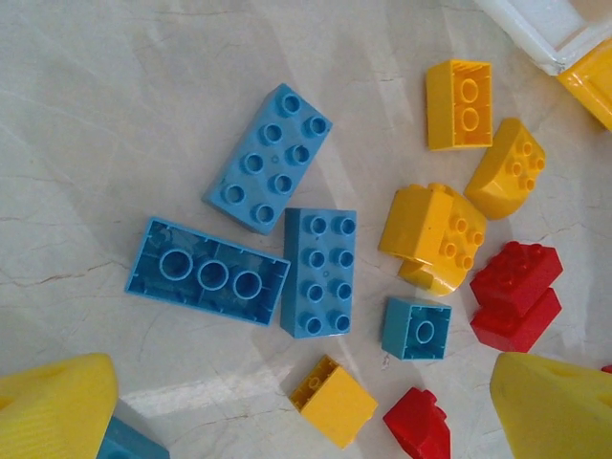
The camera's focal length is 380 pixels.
Of the upturned blue brick at x=206, y=273 and the tilted blue brick at x=269, y=157, which would the gripper's fingertips have to travel farther to reach?
[a] the tilted blue brick
[b] the upturned blue brick
-> a
Which of the studs-up light-blue eight-stud brick at x=319, y=273 and the small yellow brick at x=334, y=400 is the closer one to the gripper's fingertips?
[a] the studs-up light-blue eight-stud brick
[b] the small yellow brick
-> a
